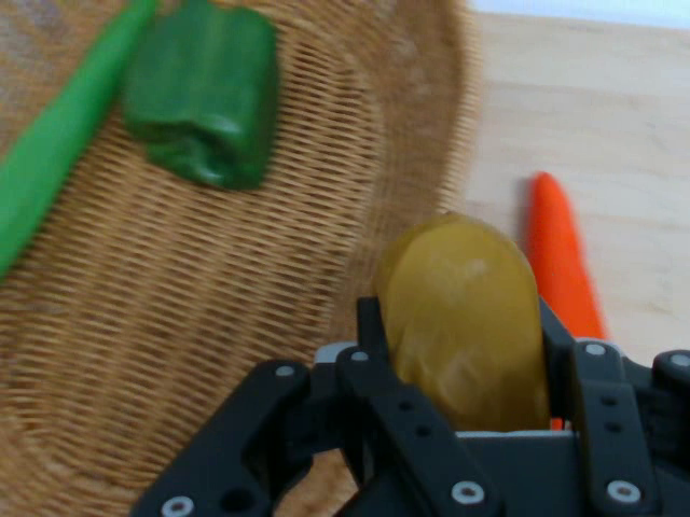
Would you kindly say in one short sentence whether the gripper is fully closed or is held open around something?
The gripper is held partly open around a yellow-brown object.
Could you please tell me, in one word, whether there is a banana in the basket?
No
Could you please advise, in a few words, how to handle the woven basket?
Lift it gently by the rim.
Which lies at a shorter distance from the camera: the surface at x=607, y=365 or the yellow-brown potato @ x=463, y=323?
The surface at x=607, y=365 is in front.
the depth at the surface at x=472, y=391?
It's about 5.9 inches away.
